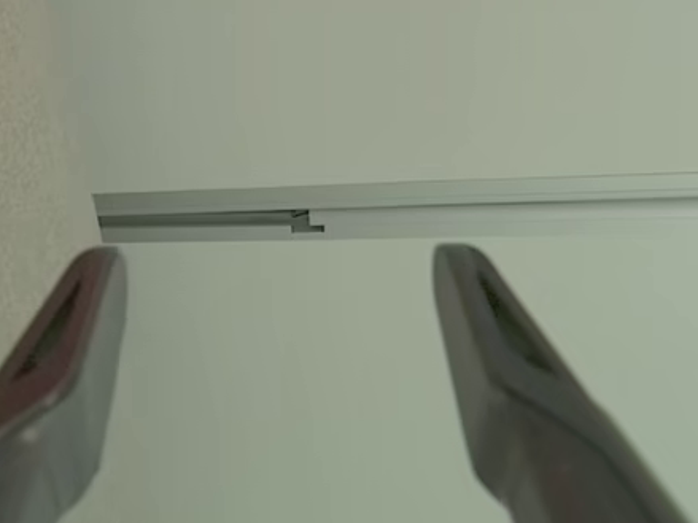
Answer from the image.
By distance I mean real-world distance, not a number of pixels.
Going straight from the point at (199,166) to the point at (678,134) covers 42.8 centimeters.
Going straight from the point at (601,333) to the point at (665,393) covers 11.0 centimeters.
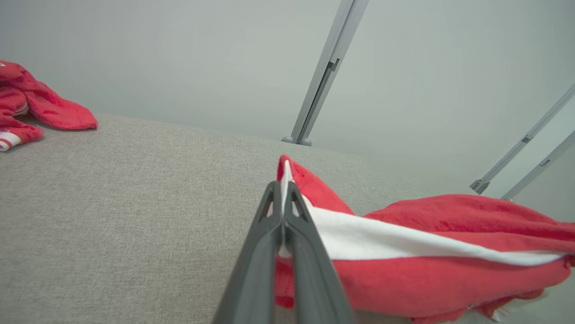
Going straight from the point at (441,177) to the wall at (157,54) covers 74.0 centimeters.
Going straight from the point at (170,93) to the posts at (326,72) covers 42.0 centimeters.
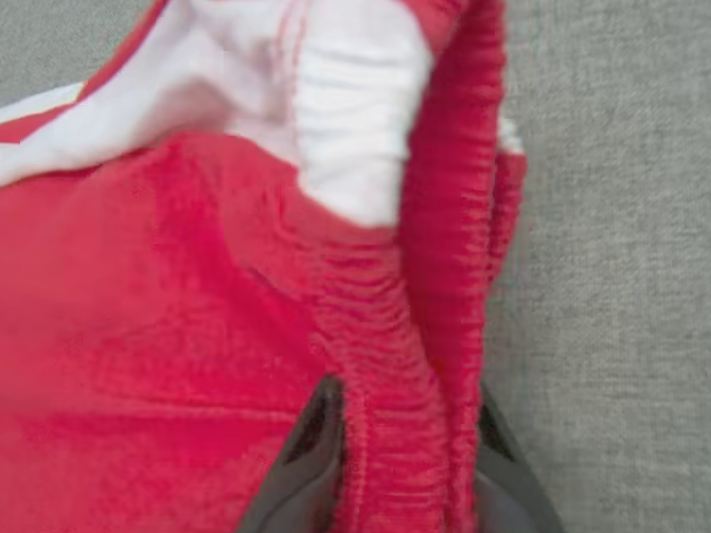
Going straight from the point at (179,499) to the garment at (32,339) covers 5.1 centimeters.
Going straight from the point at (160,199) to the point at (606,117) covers 9.0 centimeters.
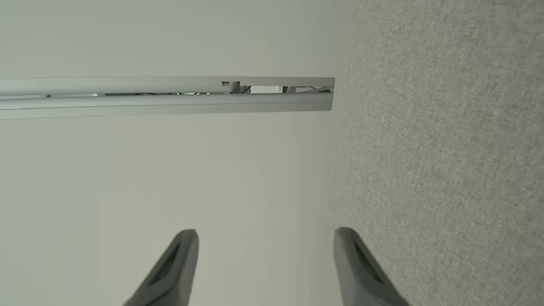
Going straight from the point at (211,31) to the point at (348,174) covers 43.0 centimeters.
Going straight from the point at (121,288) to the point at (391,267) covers 76.1 centimeters.
